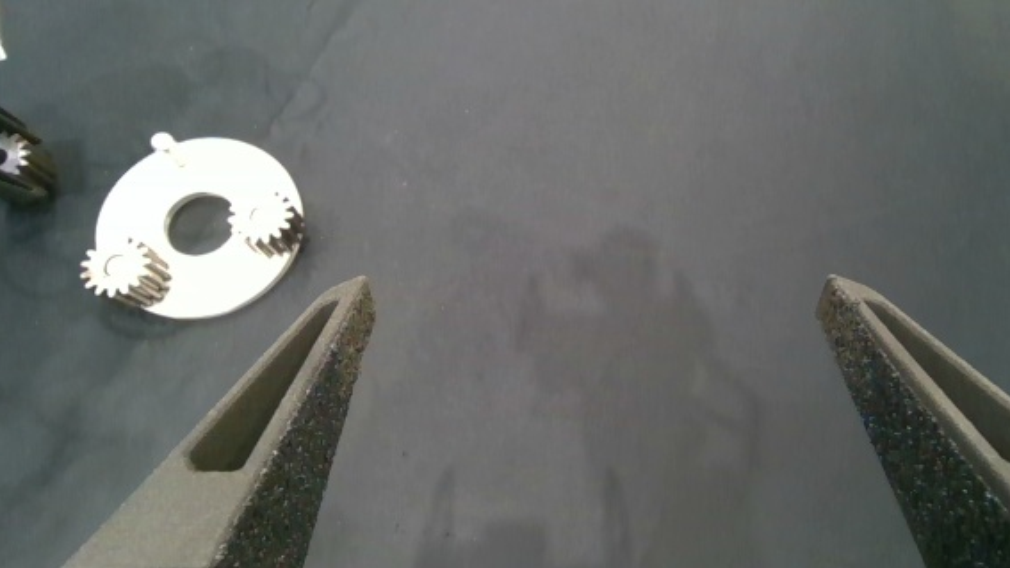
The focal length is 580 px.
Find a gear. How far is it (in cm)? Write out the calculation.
Position in the image: (125, 275)
Endpoints: (117, 299), (135, 241)
Size in the image = sqrt((135 - 117)**2 + (299 - 241)**2) = 61 px
Real size ~ 3.9 cm
Distance from the camera = focal length * real size / size in the image = 580 * 3.9 / 61 = 37.1 cm
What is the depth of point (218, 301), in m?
0.39
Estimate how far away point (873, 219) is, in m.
0.45
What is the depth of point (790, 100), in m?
0.48
